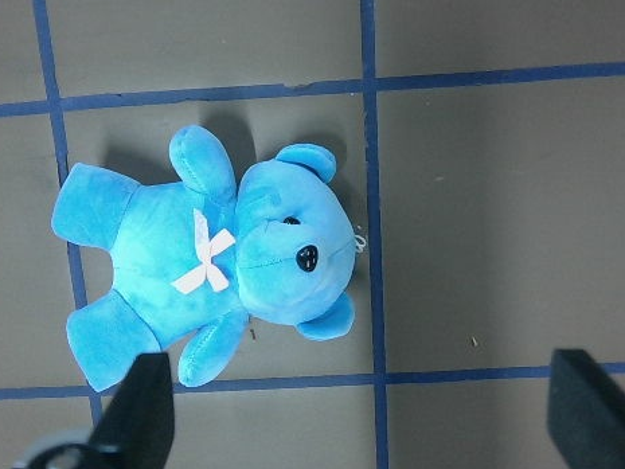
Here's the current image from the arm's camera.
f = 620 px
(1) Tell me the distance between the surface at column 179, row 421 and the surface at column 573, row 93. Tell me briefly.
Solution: Straight line: 39.8 cm.
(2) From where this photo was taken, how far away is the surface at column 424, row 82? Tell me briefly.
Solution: 45.6 cm from the camera.
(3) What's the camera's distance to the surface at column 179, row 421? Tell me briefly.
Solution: 50.9 cm from the camera.
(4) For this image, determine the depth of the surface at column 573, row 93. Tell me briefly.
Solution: About 45.7 cm.
